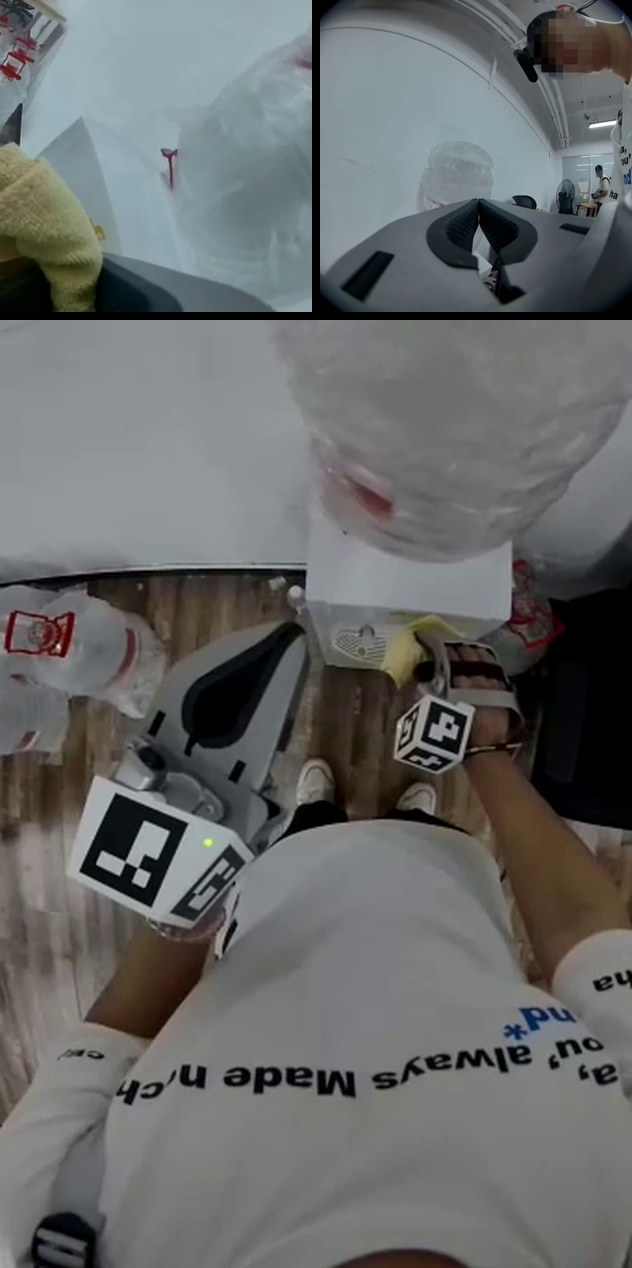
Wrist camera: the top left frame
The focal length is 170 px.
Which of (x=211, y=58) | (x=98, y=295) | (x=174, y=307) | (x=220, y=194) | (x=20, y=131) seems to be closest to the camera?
(x=174, y=307)

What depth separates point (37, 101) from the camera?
887 mm

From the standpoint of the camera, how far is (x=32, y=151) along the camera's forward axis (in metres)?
0.743

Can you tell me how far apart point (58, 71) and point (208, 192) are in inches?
41.82

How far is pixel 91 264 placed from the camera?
0.232ft

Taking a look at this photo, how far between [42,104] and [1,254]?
1.035 metres

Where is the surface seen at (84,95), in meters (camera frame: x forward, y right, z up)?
(0.670, -0.281, 0.262)

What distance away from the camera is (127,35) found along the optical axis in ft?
2.197

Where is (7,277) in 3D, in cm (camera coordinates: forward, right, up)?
(4.4, -5.7, -5.4)

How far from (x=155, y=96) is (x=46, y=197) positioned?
48.6cm

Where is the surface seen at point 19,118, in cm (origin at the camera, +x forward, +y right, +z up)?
(96.2, -93.2, 30.1)

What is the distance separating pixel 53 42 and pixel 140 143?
1.268 meters

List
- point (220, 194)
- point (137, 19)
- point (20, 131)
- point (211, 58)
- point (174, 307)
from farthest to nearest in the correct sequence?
point (20, 131) > point (137, 19) > point (211, 58) > point (220, 194) > point (174, 307)

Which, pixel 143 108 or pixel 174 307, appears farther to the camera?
pixel 143 108

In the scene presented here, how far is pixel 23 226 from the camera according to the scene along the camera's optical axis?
0.178 feet

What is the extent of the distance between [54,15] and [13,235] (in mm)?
1458

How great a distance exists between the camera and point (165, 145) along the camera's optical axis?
1.478ft

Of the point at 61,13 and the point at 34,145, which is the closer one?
the point at 34,145

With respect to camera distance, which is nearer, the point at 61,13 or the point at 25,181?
the point at 25,181

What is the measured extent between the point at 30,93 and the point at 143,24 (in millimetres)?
916

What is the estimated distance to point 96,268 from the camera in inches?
2.89

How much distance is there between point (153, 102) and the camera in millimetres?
507

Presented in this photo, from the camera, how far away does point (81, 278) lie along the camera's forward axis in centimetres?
6.7
